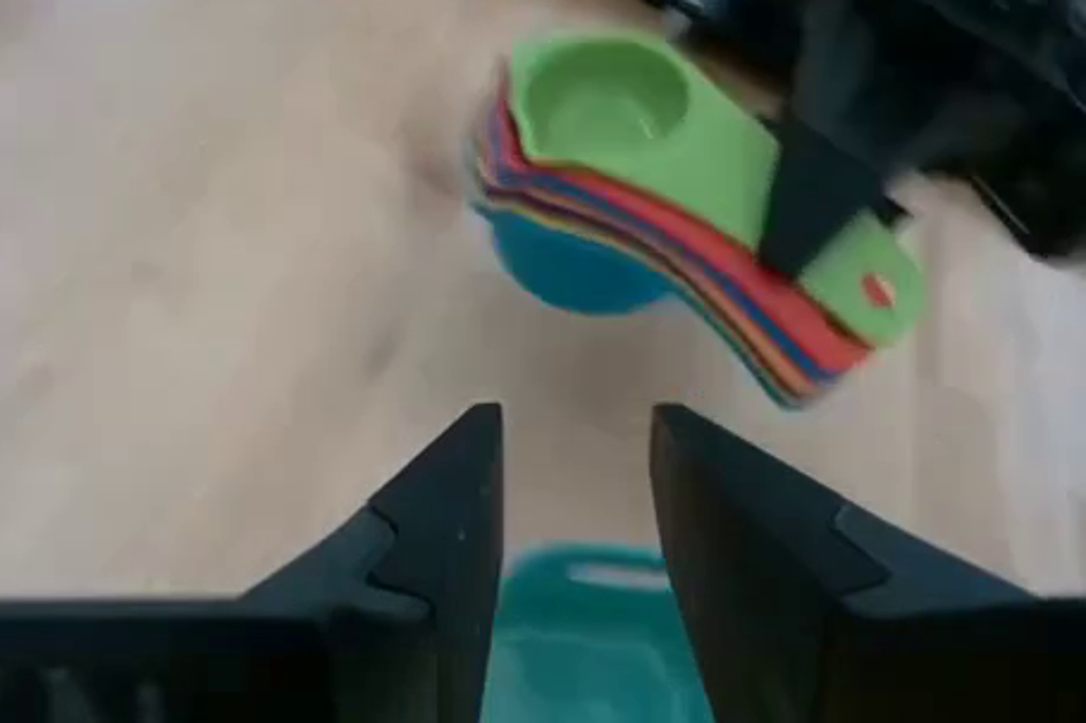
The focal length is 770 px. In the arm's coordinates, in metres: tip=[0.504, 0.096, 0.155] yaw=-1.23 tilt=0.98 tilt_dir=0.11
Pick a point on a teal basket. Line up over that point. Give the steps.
Teal basket: pixel (595, 688)
Going straight down, the gripper lands at: (382, 648)
Offset right in the image ~ 0.071 m
Offset up in the image ~ -0.009 m
Image right, in the arm's axes = (cos(yaw), sin(yaw)) = (cos(-1.23), sin(-1.23)) = (0.334, -0.942)
Image up, in the arm's axes = (-sin(yaw), cos(yaw)) = (0.942, 0.334)
Move = offset right * image right + offset up * image up = 0.071 * (0.334, -0.942) + (-0.009) * (0.942, 0.334) = (0.015, -0.070) m
Target = tip + move = (0.504, 0.096) + (0.015, -0.070) = (0.519, 0.026) m
Length of the move = sqrt(0.015**2 + (-0.070)**2) = 0.072 m
Lined up before moving (within 0.02 m)? 0.072 >= 0.02, so no
